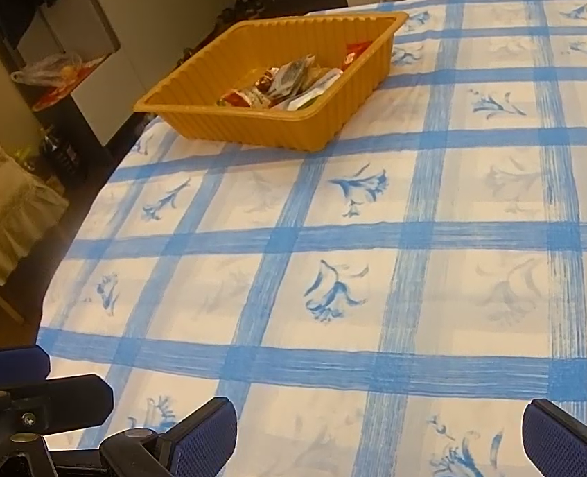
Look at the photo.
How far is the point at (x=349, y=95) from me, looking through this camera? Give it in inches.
about 19.6 in
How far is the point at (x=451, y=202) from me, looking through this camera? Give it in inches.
about 15.6 in
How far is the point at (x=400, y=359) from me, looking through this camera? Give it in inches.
about 12.5 in
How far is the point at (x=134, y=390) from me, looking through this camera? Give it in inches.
about 15.0 in
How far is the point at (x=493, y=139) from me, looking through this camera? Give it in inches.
about 17.1 in
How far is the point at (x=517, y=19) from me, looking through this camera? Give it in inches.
about 23.1 in
